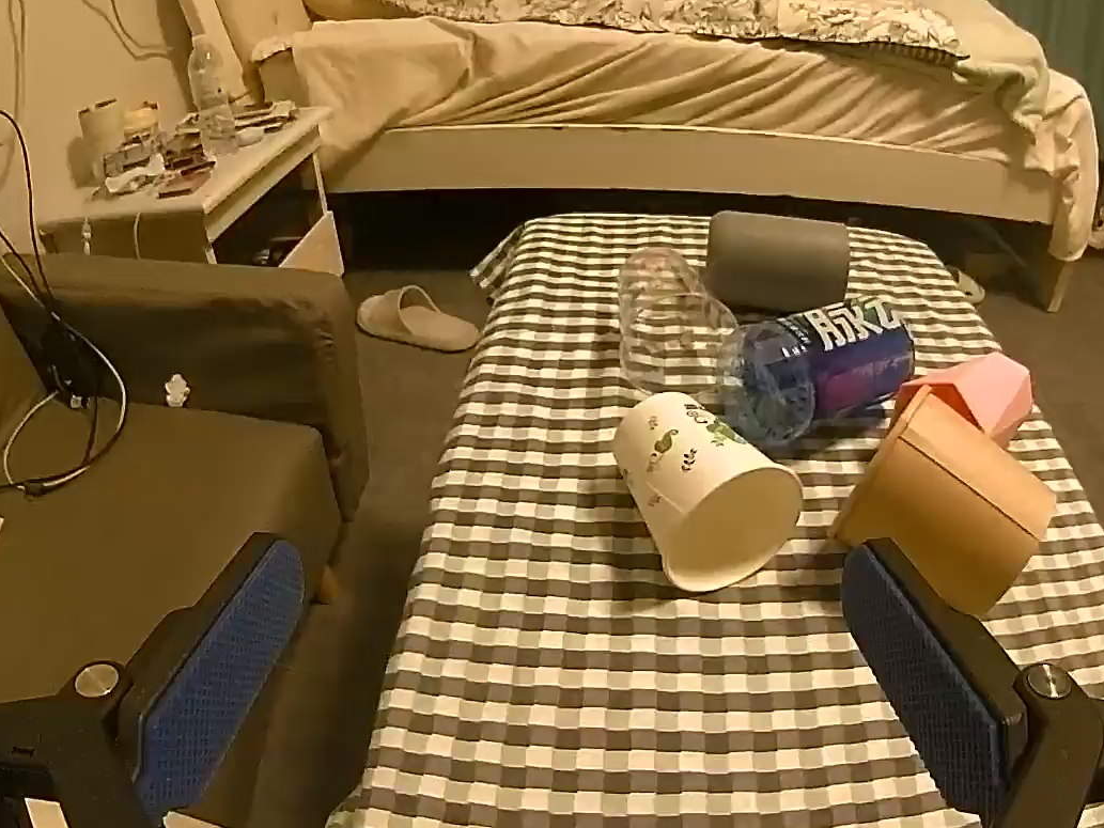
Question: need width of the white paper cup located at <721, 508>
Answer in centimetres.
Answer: 6.0 cm.

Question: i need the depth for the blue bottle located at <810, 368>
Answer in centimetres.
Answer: 33.1 cm.

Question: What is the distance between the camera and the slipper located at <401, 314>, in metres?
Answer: 1.339 m.

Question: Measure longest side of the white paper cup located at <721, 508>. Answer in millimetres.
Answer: 97 mm.

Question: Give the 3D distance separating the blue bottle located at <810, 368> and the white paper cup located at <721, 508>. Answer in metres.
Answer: 0.107 m.

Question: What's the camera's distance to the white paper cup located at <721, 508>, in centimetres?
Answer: 26.6 cm.

